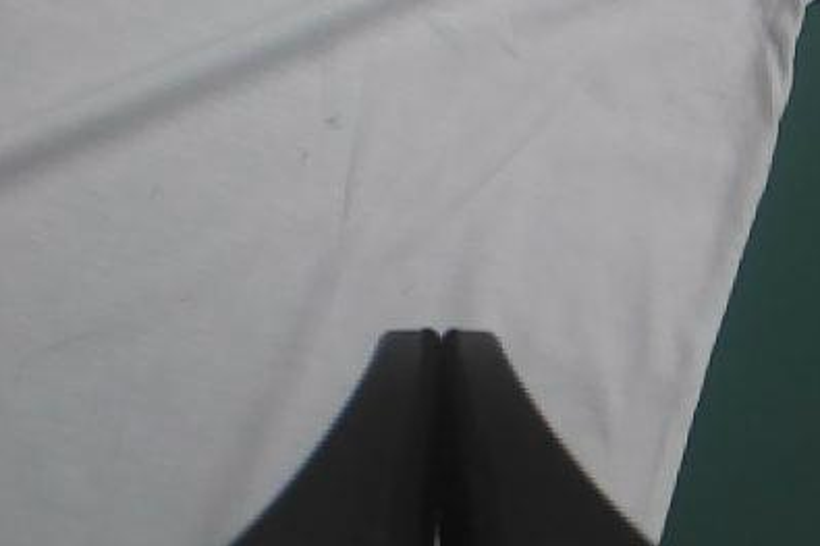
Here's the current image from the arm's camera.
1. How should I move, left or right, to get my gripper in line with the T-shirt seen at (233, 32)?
Left.
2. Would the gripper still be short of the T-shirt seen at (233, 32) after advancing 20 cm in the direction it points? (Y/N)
Y.
